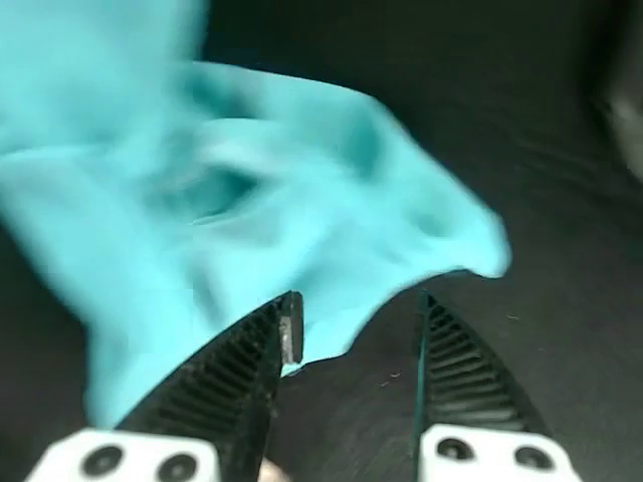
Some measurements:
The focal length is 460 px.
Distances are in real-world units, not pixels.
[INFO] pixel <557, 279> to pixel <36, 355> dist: 264 millimetres
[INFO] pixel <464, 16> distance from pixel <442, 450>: 180 millimetres
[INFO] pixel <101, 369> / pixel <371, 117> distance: 183 millimetres
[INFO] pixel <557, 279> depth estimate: 224 millimetres
